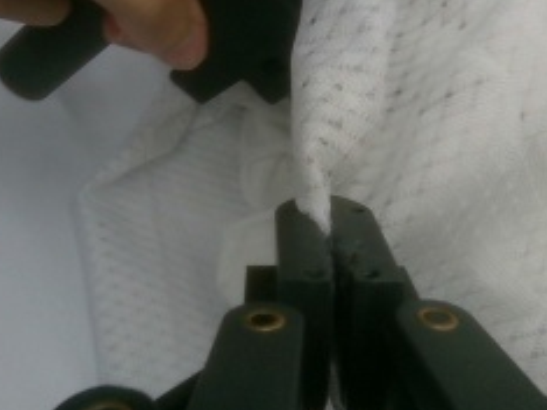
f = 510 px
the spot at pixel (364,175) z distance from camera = 4.9 inches.
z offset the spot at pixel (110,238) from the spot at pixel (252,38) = 2.4 inches.
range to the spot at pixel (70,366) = 7.5 inches.
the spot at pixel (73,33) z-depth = 6.6 inches.
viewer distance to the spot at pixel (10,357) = 7.4 inches.
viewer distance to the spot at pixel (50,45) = 6.8 inches.
